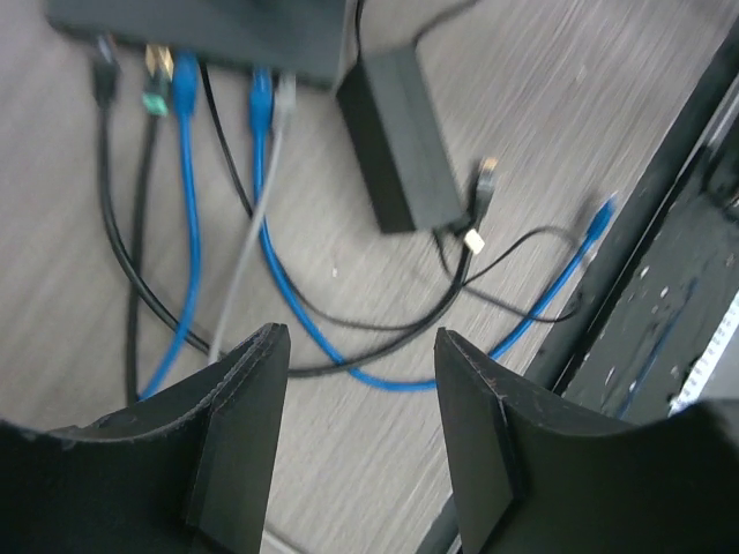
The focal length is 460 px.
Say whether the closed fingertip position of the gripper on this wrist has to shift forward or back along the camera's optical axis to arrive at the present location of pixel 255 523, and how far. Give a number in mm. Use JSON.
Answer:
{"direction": "back", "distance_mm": 42}

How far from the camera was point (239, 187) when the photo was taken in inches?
11.44

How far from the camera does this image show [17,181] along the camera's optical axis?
258mm

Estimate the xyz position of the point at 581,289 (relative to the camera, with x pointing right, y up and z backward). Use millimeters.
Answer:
(174, -8, -372)

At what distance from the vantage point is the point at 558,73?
1.158 feet

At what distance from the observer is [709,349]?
40.8 centimetres

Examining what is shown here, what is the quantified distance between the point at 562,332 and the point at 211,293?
27.4cm

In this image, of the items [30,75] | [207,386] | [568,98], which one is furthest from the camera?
[568,98]

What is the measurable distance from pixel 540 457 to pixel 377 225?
266 millimetres

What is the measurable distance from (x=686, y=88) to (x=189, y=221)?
422mm

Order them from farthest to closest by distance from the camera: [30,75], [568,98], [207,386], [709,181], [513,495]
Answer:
1. [709,181]
2. [568,98]
3. [30,75]
4. [207,386]
5. [513,495]

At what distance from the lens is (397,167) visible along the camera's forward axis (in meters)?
0.26

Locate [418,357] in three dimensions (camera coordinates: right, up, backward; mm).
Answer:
(35, -57, -334)

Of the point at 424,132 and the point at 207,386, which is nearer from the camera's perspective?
the point at 207,386

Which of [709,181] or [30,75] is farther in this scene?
[709,181]

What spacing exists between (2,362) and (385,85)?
0.27 m

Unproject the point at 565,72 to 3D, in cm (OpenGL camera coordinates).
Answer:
(15.4, 16.4, -35.5)

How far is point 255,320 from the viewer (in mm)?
300

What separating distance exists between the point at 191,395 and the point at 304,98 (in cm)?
25.7

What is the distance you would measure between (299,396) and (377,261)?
10.8 centimetres

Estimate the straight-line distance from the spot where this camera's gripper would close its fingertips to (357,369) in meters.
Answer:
0.18

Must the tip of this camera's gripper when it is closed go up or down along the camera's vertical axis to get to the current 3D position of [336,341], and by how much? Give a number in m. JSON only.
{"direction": "down", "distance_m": 0.025}

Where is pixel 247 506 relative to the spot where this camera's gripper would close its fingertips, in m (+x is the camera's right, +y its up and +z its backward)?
(-0.024, -0.032, 0.050)

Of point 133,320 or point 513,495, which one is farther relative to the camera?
point 133,320

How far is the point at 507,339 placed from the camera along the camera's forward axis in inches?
13.78

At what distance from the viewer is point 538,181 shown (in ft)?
1.16

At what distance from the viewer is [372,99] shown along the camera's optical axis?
0.26 m
